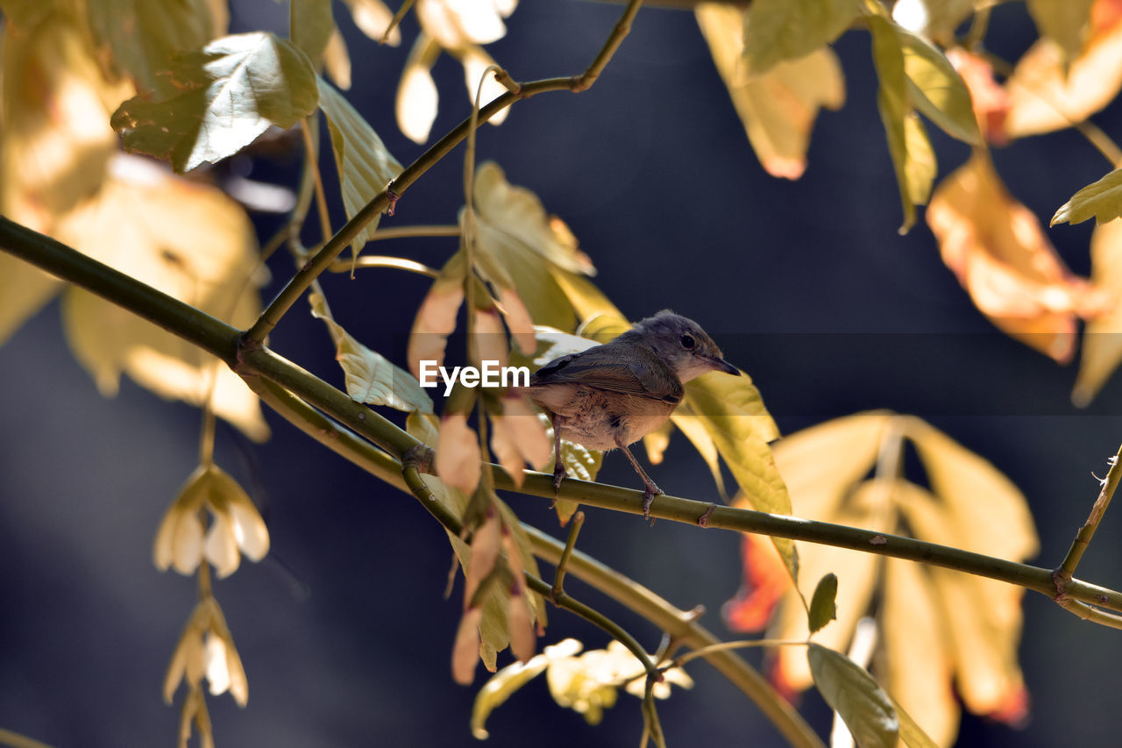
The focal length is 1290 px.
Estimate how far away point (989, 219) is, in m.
0.651
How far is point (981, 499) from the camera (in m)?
0.709
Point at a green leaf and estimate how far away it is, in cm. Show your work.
Pixel: (900, 121)
Opposite edges: (880, 16), (913, 223)
Size in pixels = sqrt((913 - 880)^2 + (223 - 16)^2) = 210 px
Physical size: about 7.2 cm
Distance from the camera = focal length * physical size / size in pixels = 1290 * 7.2 / 210 = 44.2 cm
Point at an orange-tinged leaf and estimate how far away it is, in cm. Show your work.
Pixel: (1008, 260)
Opposite edges: (945, 179), (1073, 352)
Size in pixels = sqrt((1073 - 945)^2 + (352 - 179)^2) = 215 px
Physical size: about 10.7 cm
Distance from the camera = focal length * physical size / size in pixels = 1290 * 10.7 / 215 = 64.2 cm
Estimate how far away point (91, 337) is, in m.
0.574
